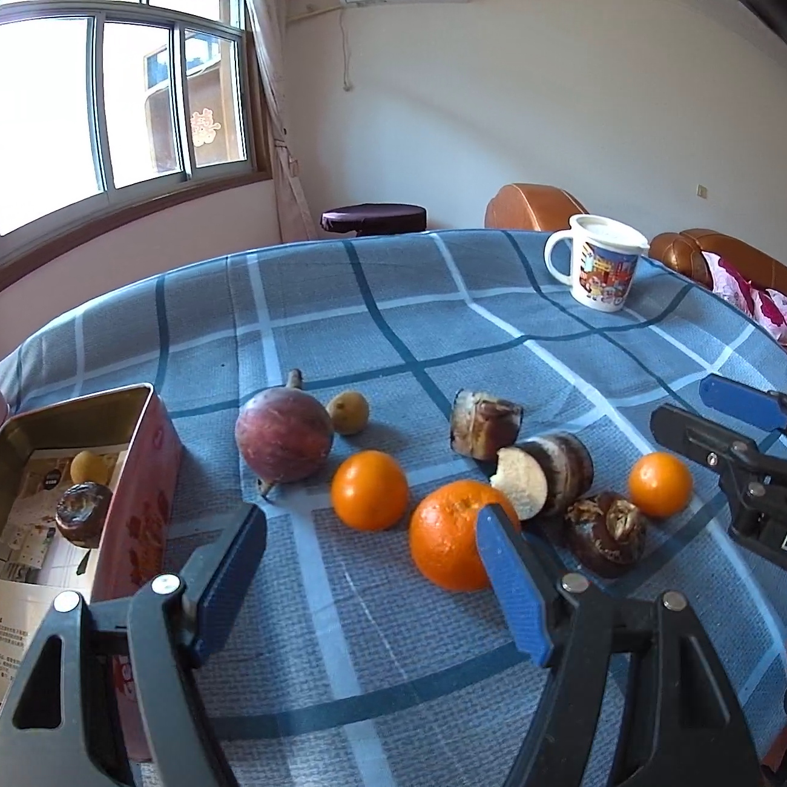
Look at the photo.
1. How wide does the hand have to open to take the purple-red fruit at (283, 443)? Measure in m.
0.047 m
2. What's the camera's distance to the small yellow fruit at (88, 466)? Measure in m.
0.175 m
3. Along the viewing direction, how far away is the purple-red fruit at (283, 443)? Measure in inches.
6.5 in
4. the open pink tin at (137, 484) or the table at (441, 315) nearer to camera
The open pink tin
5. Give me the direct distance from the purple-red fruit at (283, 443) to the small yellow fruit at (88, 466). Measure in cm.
13.2 cm
